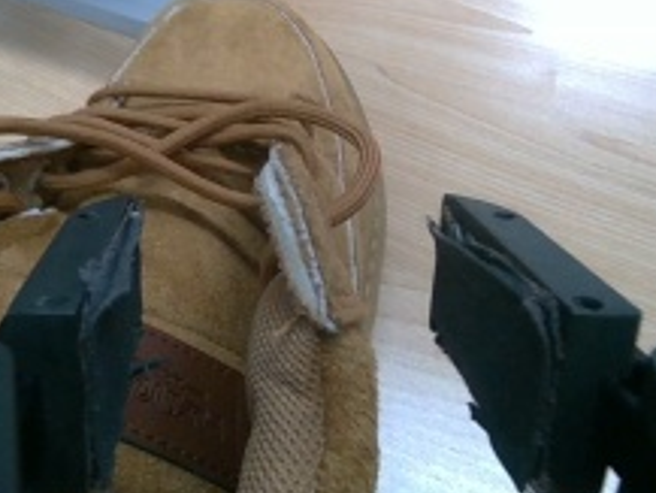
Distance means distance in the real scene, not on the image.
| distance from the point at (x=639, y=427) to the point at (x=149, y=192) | 0.113 meters. |
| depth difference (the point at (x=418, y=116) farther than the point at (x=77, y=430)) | 0.223 meters. |
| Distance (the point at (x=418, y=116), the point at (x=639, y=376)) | 0.229 meters. |
